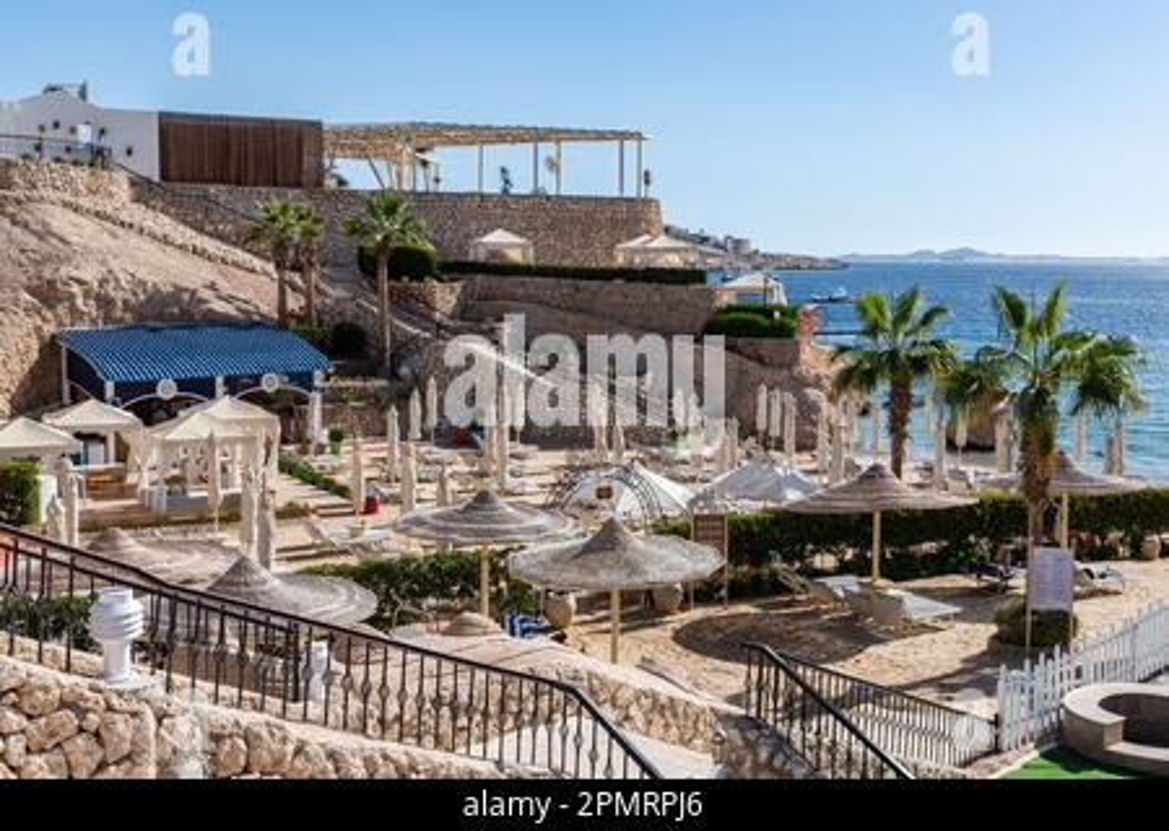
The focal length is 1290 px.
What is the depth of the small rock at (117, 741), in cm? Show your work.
Edges: (112, 712), (112, 763)
Physical size ~ 34.8 cm
Size in pixels = 763 - 712 = 51 px
Depth = focal length * physical size / size in pixels = 1290 * 34.8 / 51 = 880.2 cm
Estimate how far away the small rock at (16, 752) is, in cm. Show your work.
Edges: (15, 733), (15, 774)
Physical size ~ 27.1 cm
Size in pixels = 774 - 733 = 41 px
Depth = focal length * physical size / size in pixels = 1290 * 27.1 / 41 = 852.7 cm
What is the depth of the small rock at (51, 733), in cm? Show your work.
Edges: (25, 739), (78, 721)
Physical size ~ 38.1 cm
Size in pixels = sqrt((78 - 25)**2 + (739 - 721)**2) = 56 px
Depth = focal length * physical size / size in pixels = 1290 * 38.1 / 56 = 877.7 cm
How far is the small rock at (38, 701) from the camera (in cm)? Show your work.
Edges: (18, 699), (60, 699)
Physical size ~ 28.2 cm
Size in pixels = 60 - 18 = 42 px
Depth = focal length * physical size / size in pixels = 1290 * 28.2 / 42 = 866.1 cm
